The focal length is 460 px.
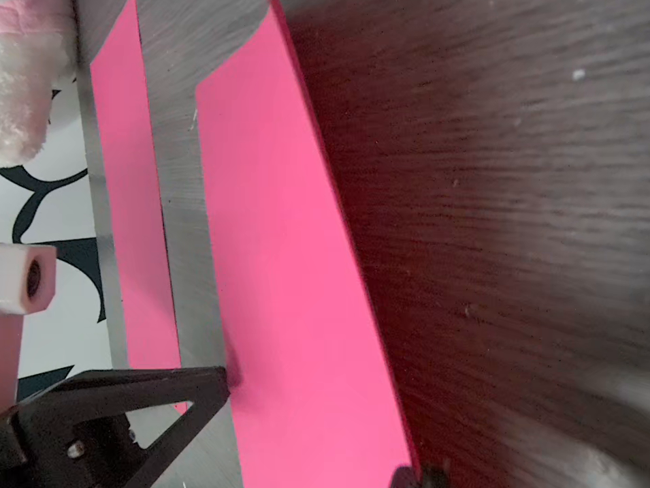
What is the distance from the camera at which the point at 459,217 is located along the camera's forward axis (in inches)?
4.43

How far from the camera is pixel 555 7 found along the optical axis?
8.2cm

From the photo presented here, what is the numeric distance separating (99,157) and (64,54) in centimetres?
10.9

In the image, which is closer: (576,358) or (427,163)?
(576,358)

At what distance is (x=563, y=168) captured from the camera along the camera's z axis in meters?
0.09

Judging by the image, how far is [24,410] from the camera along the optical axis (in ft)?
0.76

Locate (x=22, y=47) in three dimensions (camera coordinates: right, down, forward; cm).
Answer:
(-28.8, -18.3, 53.0)

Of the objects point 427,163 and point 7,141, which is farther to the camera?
point 7,141

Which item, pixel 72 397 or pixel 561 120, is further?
pixel 72 397

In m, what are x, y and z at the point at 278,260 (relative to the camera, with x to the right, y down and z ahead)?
(-0.016, 0.005, 0.184)

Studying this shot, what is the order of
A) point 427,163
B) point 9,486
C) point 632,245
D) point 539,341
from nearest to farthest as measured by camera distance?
point 632,245
point 539,341
point 427,163
point 9,486

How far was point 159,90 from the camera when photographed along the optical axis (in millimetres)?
328

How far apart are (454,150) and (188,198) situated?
22.3cm

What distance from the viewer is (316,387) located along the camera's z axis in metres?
0.17

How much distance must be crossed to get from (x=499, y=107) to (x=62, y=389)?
0.23 meters

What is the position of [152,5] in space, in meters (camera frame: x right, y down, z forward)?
(-0.103, -0.141, 0.316)

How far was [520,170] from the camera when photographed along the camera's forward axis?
0.09 m

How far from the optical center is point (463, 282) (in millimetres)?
115

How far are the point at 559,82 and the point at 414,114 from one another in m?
0.04

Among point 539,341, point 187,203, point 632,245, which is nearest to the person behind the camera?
point 632,245

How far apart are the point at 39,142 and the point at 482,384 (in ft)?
1.79

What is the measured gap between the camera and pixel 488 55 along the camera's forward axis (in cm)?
9.7

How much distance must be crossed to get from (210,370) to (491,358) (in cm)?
18.2
